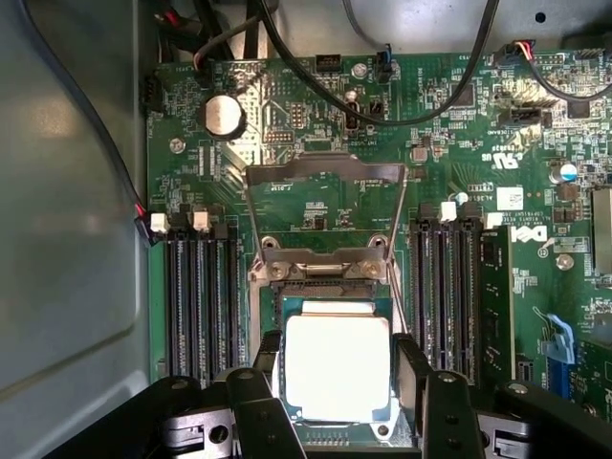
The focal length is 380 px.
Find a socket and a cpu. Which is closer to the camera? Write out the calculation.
Socket: at (330, 286), depth ~ 18.5 cm
Cpu: at (338, 361), depth ~ 13.8 cm
Depths: 13.8 < 18.5
Answer: cpu
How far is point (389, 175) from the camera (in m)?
0.139
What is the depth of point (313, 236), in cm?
19.2
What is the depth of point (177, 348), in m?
0.188
